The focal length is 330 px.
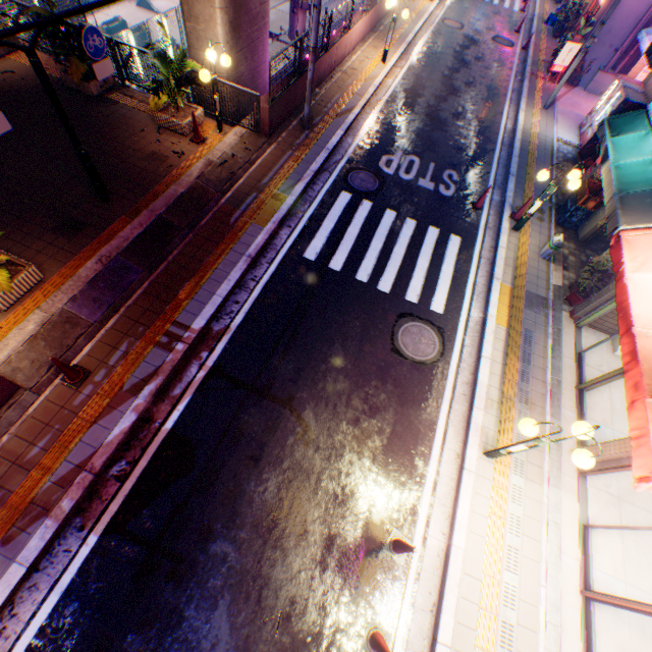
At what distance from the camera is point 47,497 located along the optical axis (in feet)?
17.4

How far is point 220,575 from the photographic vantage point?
533 cm

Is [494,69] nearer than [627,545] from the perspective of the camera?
No

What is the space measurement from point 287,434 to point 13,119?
11.8 meters

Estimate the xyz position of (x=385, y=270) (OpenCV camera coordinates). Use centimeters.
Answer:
(168, -156, 917)

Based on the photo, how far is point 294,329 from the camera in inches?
307

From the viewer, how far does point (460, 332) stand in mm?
8500

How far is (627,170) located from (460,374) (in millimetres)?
6328

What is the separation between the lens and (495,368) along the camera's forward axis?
25.8ft

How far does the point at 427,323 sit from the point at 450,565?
5.11 meters

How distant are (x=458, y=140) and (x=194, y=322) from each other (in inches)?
502

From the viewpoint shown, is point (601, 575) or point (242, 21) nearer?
point (601, 575)

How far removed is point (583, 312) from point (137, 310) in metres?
11.1

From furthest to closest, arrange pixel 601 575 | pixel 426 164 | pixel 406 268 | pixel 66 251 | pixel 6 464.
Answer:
1. pixel 426 164
2. pixel 406 268
3. pixel 66 251
4. pixel 601 575
5. pixel 6 464

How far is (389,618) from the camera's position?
538cm

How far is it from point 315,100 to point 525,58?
49.4ft

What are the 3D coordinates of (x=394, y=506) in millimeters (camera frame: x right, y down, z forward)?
(1313, 3452, 6223)

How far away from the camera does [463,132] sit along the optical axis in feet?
44.7

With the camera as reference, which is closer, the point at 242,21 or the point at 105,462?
the point at 105,462

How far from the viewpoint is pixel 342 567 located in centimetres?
562

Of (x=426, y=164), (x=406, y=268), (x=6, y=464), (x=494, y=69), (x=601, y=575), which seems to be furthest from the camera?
(x=494, y=69)

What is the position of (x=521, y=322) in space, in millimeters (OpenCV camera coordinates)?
(5199, -95, 8688)

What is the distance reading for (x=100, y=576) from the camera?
5102 mm
